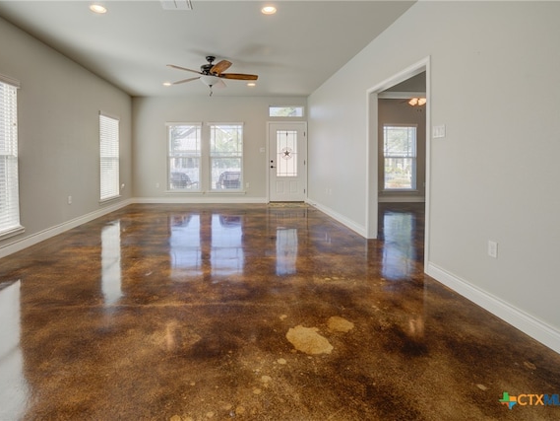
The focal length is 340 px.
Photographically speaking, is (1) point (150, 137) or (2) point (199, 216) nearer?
(2) point (199, 216)

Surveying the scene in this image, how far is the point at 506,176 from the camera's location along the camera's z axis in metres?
2.38

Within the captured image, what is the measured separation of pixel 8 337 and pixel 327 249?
3.19 meters

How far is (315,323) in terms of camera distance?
7.48 ft

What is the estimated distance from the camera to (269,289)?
2.90 metres

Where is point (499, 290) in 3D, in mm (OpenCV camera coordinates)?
(1549, 564, 2464)

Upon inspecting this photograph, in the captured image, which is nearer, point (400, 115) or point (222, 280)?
point (222, 280)

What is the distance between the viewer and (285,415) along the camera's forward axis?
144 cm

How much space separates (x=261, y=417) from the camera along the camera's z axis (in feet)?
4.68

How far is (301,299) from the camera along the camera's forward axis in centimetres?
270

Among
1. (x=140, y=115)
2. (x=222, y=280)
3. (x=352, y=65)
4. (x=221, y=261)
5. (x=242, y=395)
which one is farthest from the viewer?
(x=140, y=115)

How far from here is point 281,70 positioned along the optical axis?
6306 mm

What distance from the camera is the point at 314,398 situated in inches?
61.0

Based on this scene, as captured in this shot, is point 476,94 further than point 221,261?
No

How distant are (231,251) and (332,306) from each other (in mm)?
1846

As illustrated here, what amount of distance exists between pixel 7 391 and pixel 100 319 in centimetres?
76

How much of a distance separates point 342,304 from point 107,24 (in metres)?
4.18

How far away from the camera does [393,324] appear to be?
2.28 metres

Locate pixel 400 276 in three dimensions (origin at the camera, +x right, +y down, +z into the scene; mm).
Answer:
(1138, 627, 3281)

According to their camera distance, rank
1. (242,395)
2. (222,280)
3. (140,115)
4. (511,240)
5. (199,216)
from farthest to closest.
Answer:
(140,115) > (199,216) > (222,280) > (511,240) > (242,395)

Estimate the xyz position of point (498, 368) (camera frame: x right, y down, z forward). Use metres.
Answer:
(1.14, 0.82, 1.82)

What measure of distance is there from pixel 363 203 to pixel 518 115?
2.90 meters

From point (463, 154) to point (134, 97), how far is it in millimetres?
8170
